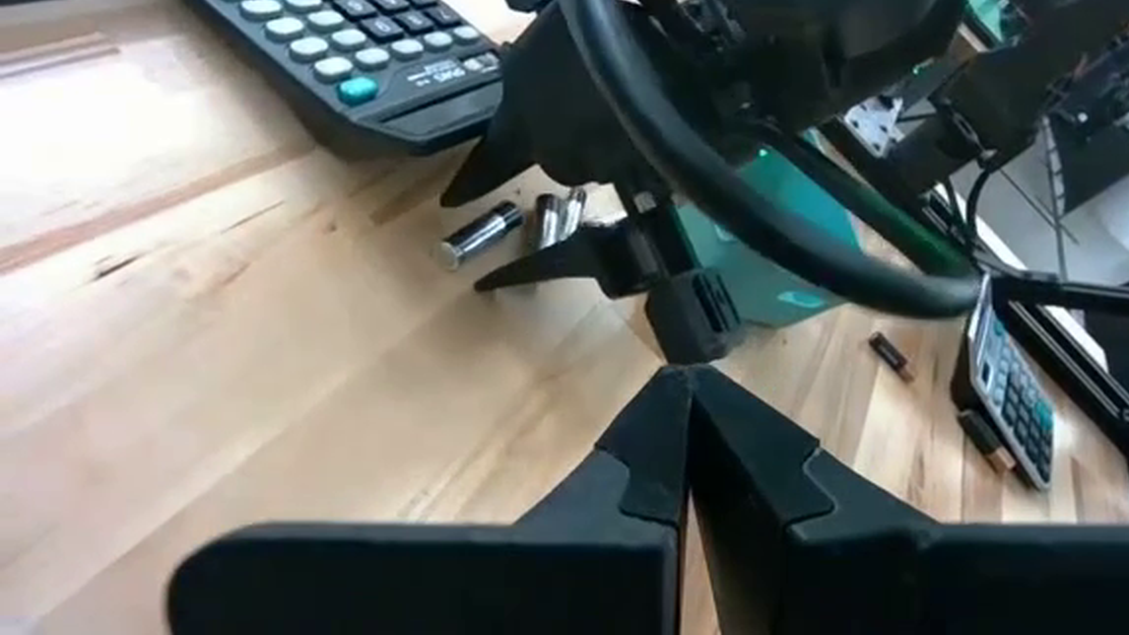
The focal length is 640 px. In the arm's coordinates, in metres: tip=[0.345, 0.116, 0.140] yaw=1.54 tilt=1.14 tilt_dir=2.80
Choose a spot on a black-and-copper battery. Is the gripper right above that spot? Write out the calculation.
Black-and-copper battery: pixel (501, 219)
Going straight down, the gripper lands at: (413, 594)
Offset right in the image ≈ 0.002 m
Offset up in the image ≈ 0.164 m
Image right, in the arm's axes = (cos(yaw), sin(yaw)) = (cos(1.54), sin(1.54)) = (0.031, 1.000)
Image up, in the arm's axes = (-sin(yaw), cos(yaw)) = (-1.000, 0.031)
Move = offset right · image right + offset up · image up = 0.002 · (0.031, 1.000) + 0.164 · (-1.000, 0.031) = (-0.164, 0.007) m
Target = tip + move = (0.345, 0.116) + (-0.164, 0.007) = (0.181, 0.123) m
Length of the move = √((-0.164)² + 0.007²) = 0.164 m
Lined up (within 0.02 m)? 0.164 ≥ 0.02, so no
